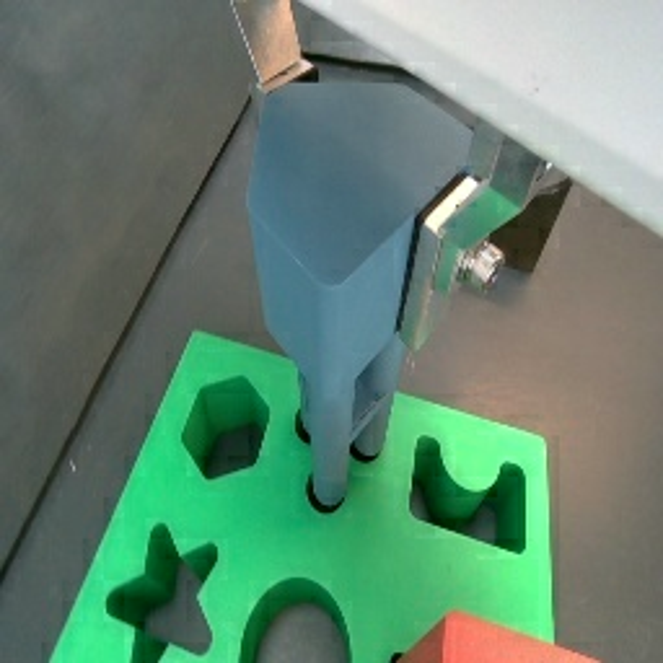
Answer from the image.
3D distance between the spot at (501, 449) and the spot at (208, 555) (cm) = 17.2
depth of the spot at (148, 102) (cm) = 38.1
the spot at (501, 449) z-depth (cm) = 23.5
